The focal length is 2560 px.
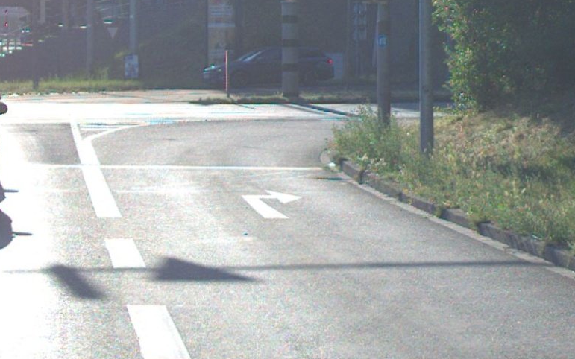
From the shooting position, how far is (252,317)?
15.6 metres

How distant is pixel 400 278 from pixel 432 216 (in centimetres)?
697

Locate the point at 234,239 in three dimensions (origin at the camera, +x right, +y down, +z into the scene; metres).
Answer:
(-0.46, 0.52, 22.09)

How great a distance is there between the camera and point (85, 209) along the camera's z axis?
25825 millimetres

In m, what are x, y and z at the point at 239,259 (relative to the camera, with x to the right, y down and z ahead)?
(-0.38, 0.63, 20.11)

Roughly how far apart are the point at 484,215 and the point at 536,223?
89.5 inches

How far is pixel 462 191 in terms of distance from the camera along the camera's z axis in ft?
88.7

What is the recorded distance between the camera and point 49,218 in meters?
24.7

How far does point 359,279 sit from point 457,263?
5.61ft

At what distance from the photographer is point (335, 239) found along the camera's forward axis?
22164 millimetres

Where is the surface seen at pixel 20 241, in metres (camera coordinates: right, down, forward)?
(-2.23, 0.52, 21.40)

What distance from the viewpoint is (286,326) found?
15.2 meters

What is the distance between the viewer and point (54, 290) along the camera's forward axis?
56.3 feet

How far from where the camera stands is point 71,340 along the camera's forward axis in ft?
46.3

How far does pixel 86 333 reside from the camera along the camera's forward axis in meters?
14.6
